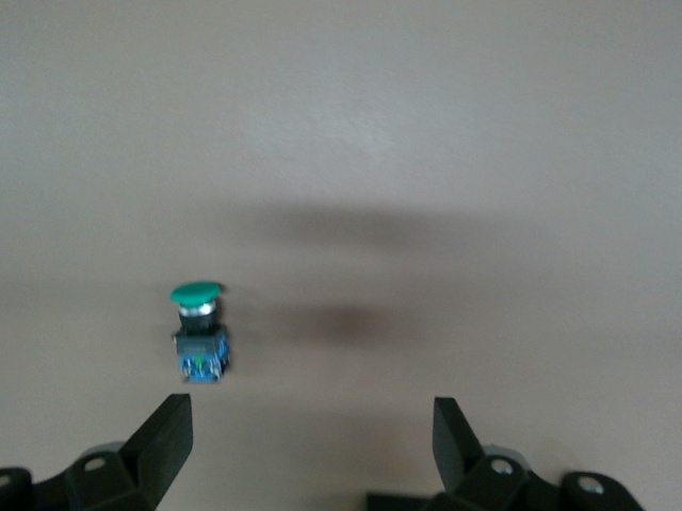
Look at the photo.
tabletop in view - Y.
